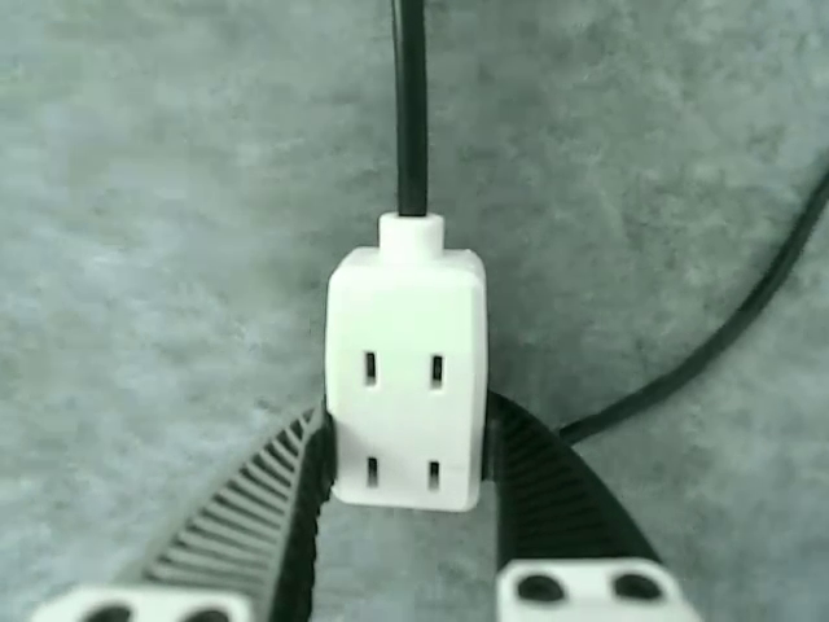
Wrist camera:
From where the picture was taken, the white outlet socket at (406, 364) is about 108 millimeters away.
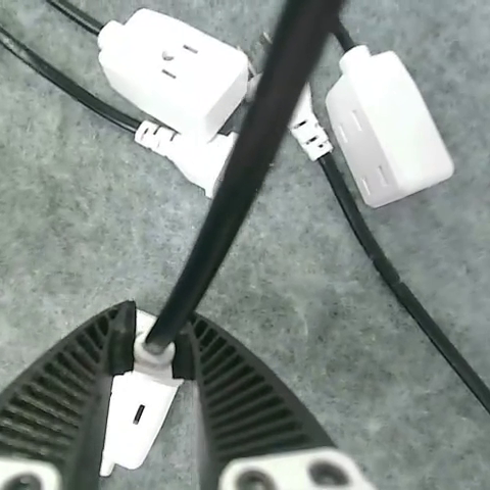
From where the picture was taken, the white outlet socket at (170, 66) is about 162 millimeters away.
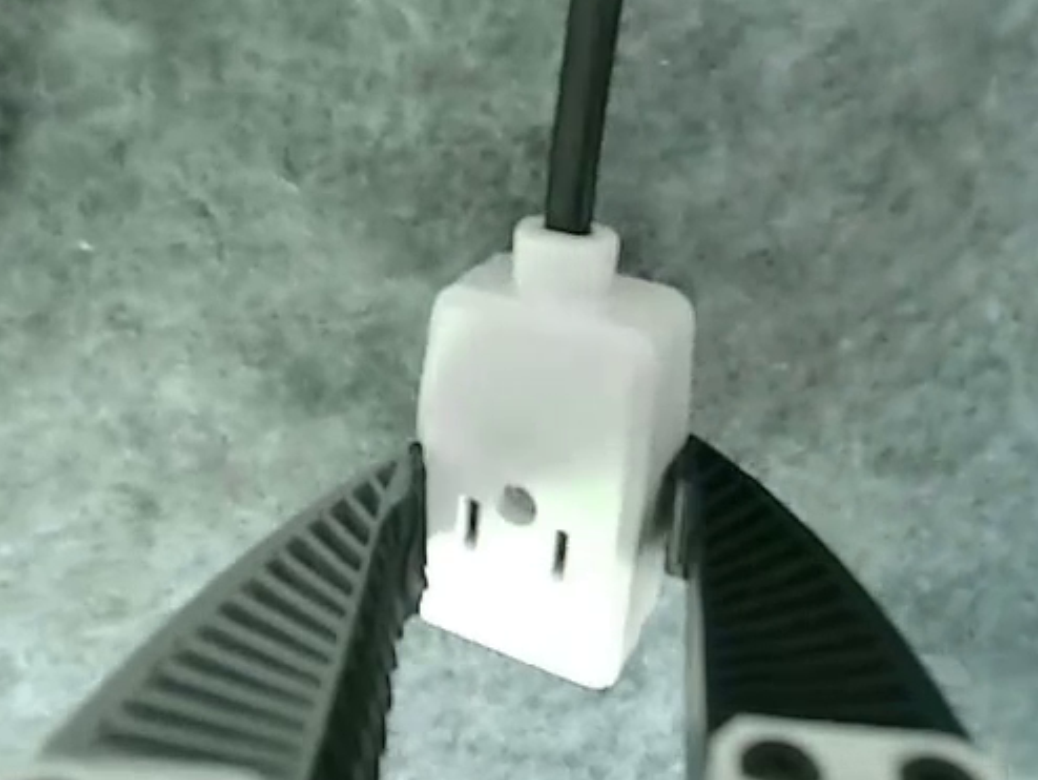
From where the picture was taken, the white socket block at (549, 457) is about 109 millimeters away.
